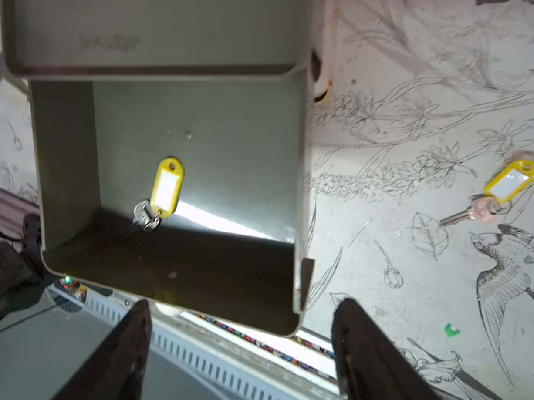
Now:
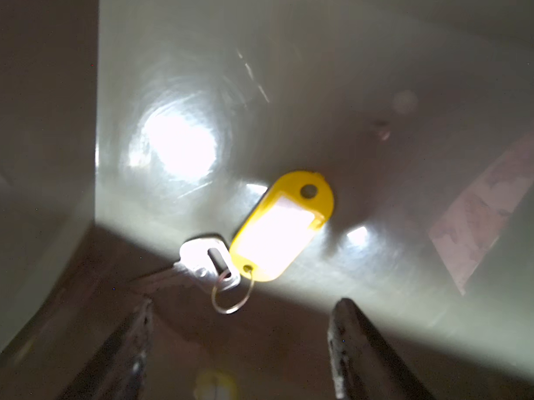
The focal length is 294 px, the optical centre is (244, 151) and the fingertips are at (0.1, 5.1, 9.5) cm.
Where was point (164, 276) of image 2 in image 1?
[132, 228]
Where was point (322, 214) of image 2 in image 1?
[180, 176]
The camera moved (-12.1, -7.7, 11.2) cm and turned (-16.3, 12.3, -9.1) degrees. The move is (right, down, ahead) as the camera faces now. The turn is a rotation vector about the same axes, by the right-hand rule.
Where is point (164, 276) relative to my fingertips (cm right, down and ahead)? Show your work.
Same point in image 1: (132, 228)
Lens distortion: small
Corrected for the turn = (132, 228) rotated by (16.3, -12.3, 9.1) degrees = (51, 121)
Shift in y = 121 − 276 = -155 px
Pixels from centre = 121 − 151 = -30 px
Depth = (focal length × move down − pixels from centre × move ahead) / shift = (294 × (-7.7) − (-30) × 11.2) / (-155) = (-2263.8 − (-336)) / (-155) = -1927.8 / (-155) = 12.4 cm
Right of the camera ≈ -3.4 cm
Down from the camera ≈ 4.9 cm
Offset = (right, down, depth) − fingertips = (-3.4, 4.9, 12.4) − (0.1, 5.1, 9.5) = (-3.5, -0.2, 2.9) cm
Would closing now pinch that exact spot? no
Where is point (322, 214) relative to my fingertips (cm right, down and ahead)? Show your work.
Same point in image 1: (180, 176)
Lens distortion: small
Corrected for the turn = (180, 176) rotated by (16.3, -12.3, 9.1) degrees = (111, 73)
Shift in x = 111 − 322 = -211 px
Pixels from centre = 111 − 244 = -133 px
Depth = (focal length × move right − pixels from centre × move ahead) / shift = (294 × (-12.1) − (-133) × 11.2) / (-211) = (-3557.4 − (-1489.6)) / (-211) = -2067.8 / (-211) = 9.8 cm
Right of the camera = (x − centre x) × depth / focal length = (322 − 244) × 9.8 / 294 = 2.6 cm
Down from the camera = (y − centre y) × depth / focal length = (214 − 151) × 9.8 / 294 = 2.1 cm
Offset = (right, down, depth) − fingertips = (2.6, 2.1, 9.8) − (0.1, 5.1, 9.5) = (2.5, -3.0, 0.3) cm
Would closing now pinch that exact spot? no
